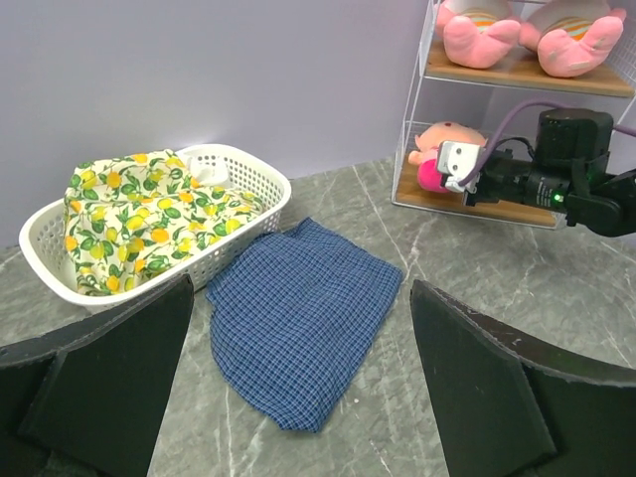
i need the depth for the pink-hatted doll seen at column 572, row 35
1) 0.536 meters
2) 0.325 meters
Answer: 1) 0.536 meters
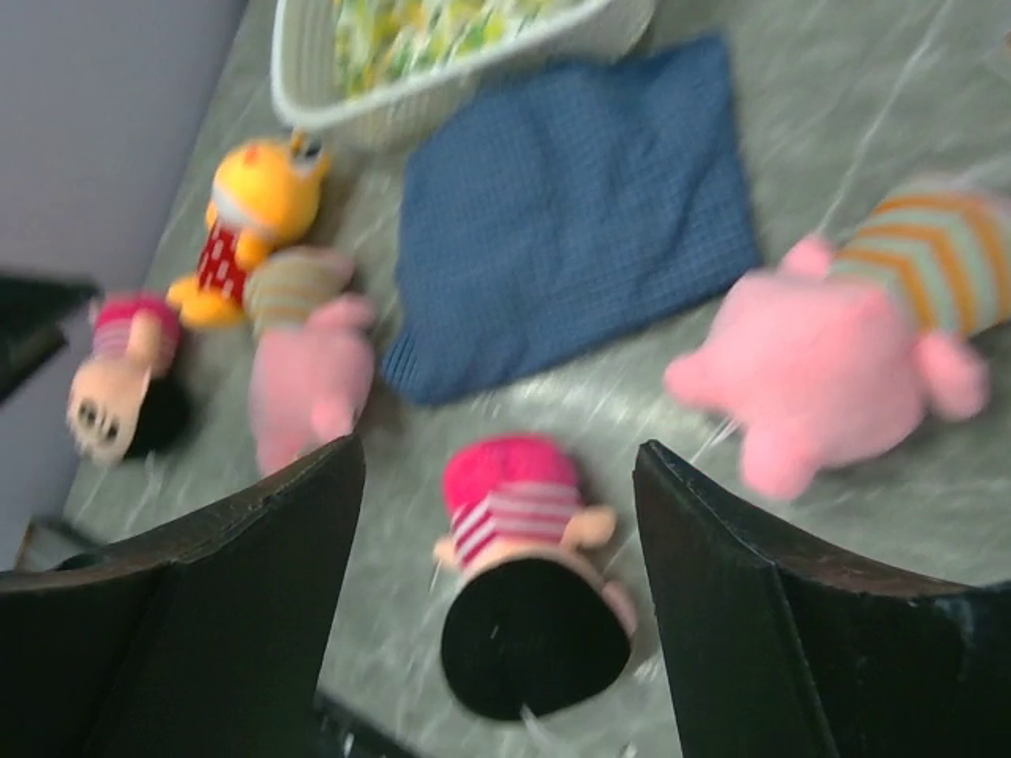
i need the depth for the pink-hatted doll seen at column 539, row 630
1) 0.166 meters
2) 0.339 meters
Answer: 2) 0.339 meters
